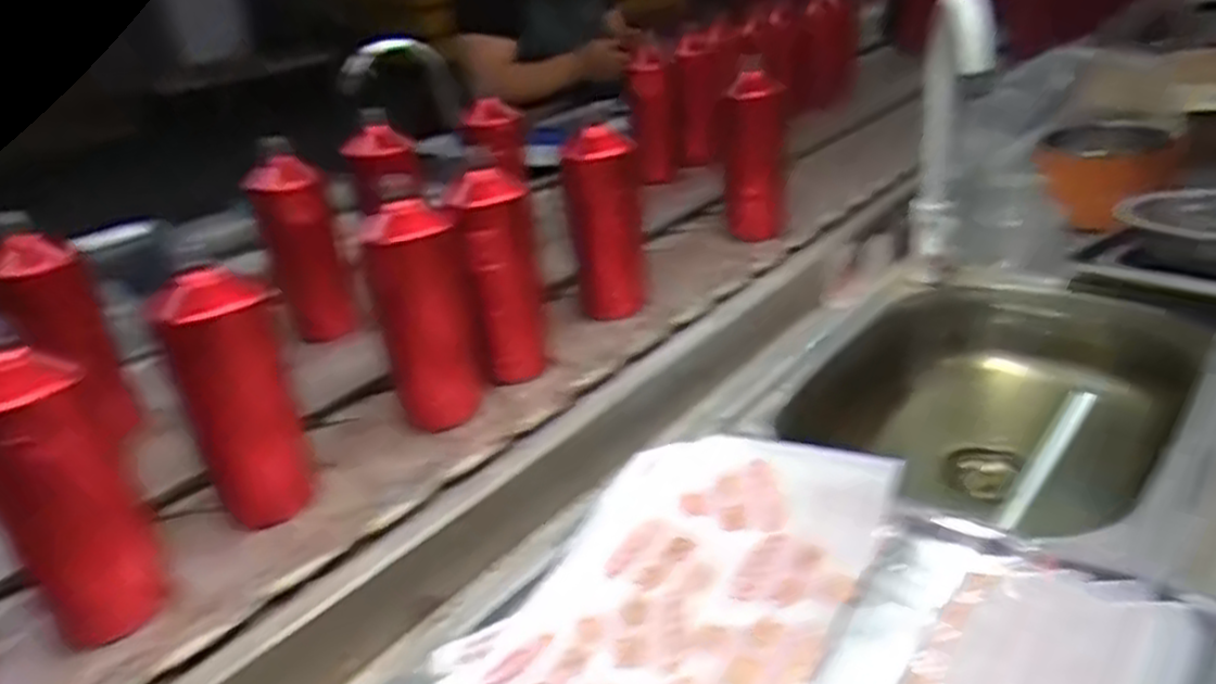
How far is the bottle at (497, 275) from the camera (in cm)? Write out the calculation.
Opposite edges: (478, 168), (533, 379)
Physical size ~ 20.0 cm
Size in pixels = sqrt((533 - 478)**2 + (379 - 168)**2) = 218 px
Focal length ~ 860 px
Distance = focal length * physical size / size in pixels = 860 * 20.0 / 218 = 78.9 cm
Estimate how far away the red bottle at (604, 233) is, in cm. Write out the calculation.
Opposite edges: (592, 124), (618, 320)
Physical size ~ 20.4 cm
Size in pixels = sqrt((618 - 592)**2 + (320 - 124)**2) = 198 px
Distance = focal length * physical size / size in pixels = 860 * 20.4 / 198 = 88.6 cm
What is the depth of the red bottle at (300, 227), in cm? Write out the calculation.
Opposite edges: (266, 136), (338, 338)
Physical size ~ 22.3 cm
Size in pixels = sqrt((338 - 266)**2 + (338 - 136)**2) = 214 px
Distance = focal length * physical size / size in pixels = 860 * 22.3 / 214 = 89.6 cm
